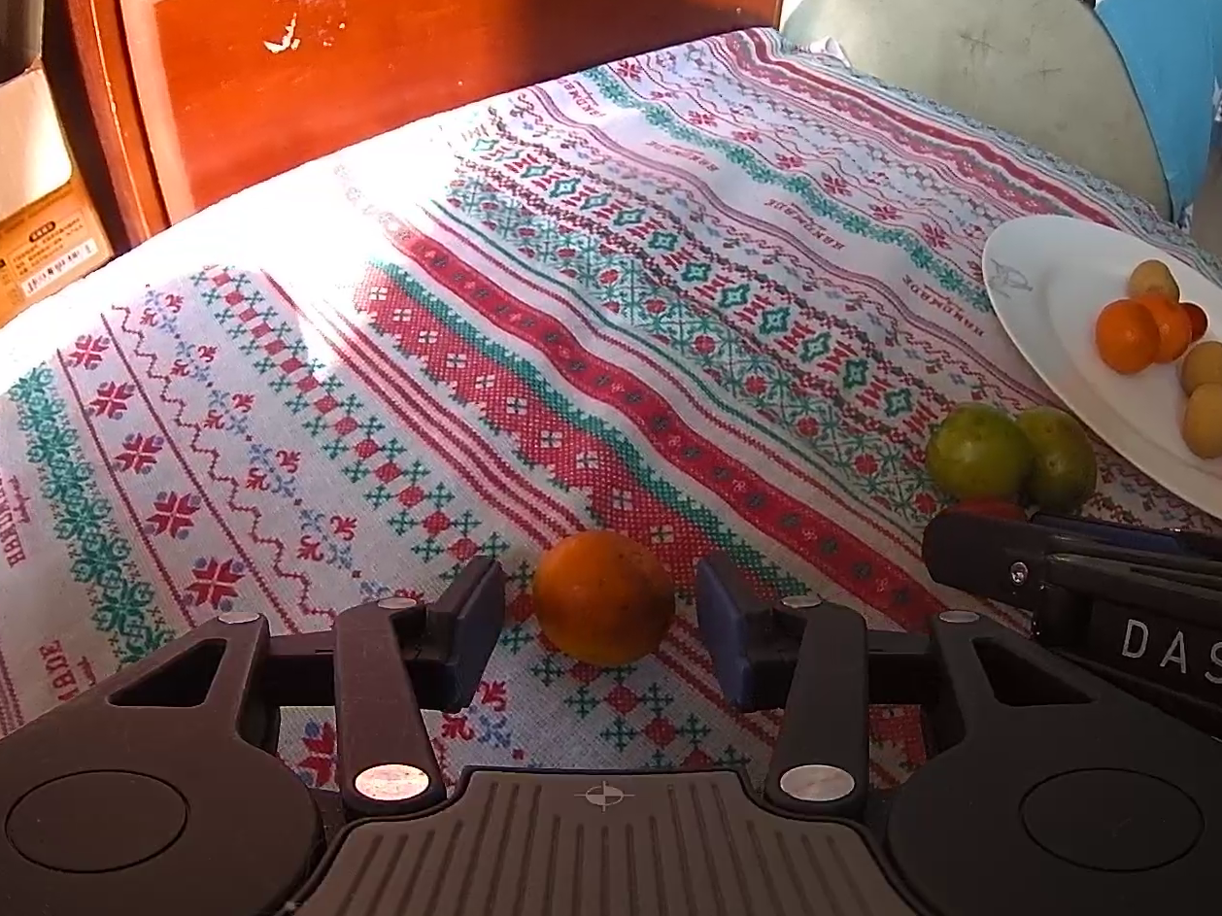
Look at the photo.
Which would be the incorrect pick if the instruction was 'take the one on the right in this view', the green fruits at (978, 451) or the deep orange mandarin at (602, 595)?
the deep orange mandarin
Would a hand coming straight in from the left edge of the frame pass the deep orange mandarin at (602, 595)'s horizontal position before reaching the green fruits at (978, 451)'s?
yes
